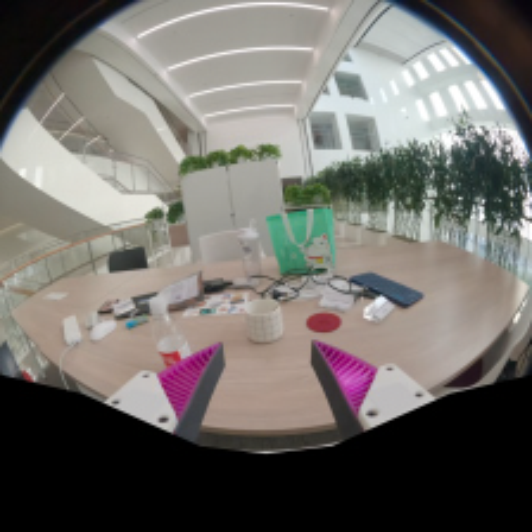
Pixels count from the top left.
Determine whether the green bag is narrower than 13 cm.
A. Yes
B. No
B
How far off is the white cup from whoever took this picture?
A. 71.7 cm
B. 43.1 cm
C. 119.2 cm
B
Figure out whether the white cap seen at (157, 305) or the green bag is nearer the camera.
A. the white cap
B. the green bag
A
